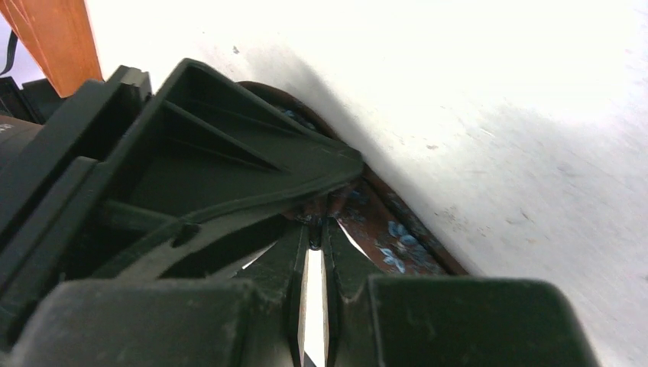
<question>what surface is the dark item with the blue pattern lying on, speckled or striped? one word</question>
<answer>Speckled</answer>
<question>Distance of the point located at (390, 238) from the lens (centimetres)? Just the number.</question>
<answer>14.9</answer>
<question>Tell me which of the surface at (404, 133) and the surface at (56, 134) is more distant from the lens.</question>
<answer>surface at (404, 133)</answer>
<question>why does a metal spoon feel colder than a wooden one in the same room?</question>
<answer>Metal conducts heat away from your hand faster than wood does.</answer>
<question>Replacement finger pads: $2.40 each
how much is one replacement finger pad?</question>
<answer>One replacement finger pad costs $2.40.</answer>
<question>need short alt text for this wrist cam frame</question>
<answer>Close-up of a black gripper at a dark brown patterned item on a pale speckled surface.</answer>
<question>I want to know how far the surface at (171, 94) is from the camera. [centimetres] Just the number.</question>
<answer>11.3</answer>
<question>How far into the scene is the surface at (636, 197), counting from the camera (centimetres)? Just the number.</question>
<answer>8.5</answer>
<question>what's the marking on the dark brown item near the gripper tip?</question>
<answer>It has a blue, flower-like pattern on a dark brown background.</answer>
